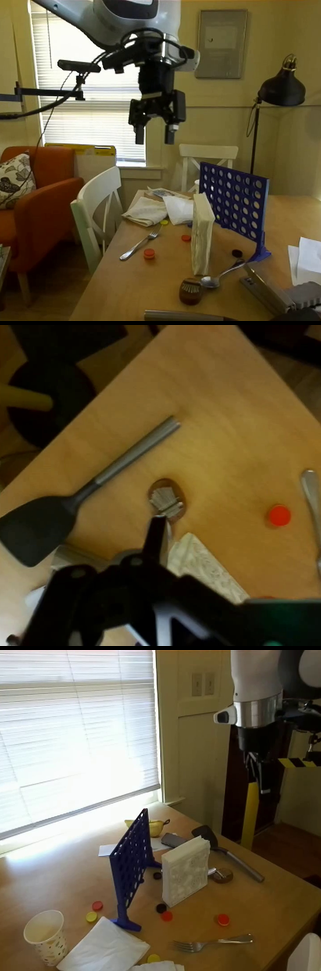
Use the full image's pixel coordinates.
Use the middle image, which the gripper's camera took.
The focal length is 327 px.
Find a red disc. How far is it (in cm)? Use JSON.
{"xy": [279, 515], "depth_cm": 49.5}
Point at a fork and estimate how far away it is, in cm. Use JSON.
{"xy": [318, 530], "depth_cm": 49.2}
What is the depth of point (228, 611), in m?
0.084
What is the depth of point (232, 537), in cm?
51.9
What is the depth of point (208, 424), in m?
0.498
